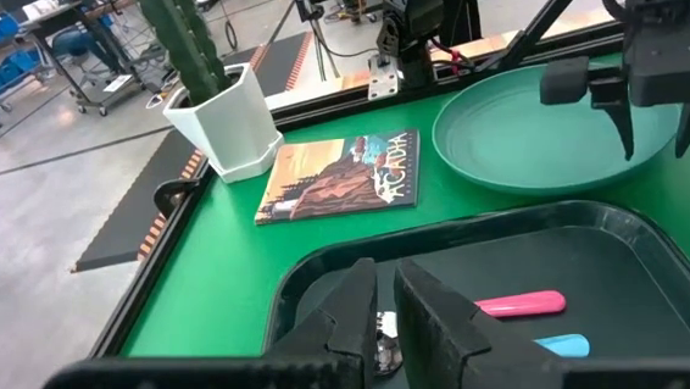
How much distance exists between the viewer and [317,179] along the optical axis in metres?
0.545

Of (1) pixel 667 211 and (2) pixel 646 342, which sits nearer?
(2) pixel 646 342

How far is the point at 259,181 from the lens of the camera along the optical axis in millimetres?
602

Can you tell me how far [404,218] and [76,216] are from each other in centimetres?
284.8

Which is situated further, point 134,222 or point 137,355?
point 134,222

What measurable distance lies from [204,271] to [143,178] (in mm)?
2530

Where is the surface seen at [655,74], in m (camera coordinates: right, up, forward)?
(0.218, 0.084, 0.275)

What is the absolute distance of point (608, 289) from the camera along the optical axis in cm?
31.1

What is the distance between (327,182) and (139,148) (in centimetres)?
306.4

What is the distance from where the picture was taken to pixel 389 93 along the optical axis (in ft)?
2.131

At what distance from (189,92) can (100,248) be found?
2.093 metres

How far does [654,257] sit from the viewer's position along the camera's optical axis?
308mm

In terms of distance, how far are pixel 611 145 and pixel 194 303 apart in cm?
50.1

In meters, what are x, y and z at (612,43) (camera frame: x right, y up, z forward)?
(0.383, 0.216, 0.562)

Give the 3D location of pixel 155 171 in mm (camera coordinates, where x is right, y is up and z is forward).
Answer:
(-1306, 159, 2722)

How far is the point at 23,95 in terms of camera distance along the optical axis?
17.847 ft

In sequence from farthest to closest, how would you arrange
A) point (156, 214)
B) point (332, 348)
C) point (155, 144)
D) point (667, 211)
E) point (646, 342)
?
point (155, 144) > point (156, 214) > point (667, 211) > point (646, 342) > point (332, 348)

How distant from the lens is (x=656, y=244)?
1.008ft

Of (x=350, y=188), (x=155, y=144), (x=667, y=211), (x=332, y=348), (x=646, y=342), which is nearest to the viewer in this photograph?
(x=332, y=348)

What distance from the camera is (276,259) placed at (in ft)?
1.525

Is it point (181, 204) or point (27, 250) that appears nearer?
point (181, 204)

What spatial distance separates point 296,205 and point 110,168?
9.931ft

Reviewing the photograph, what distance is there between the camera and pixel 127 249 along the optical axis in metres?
2.140
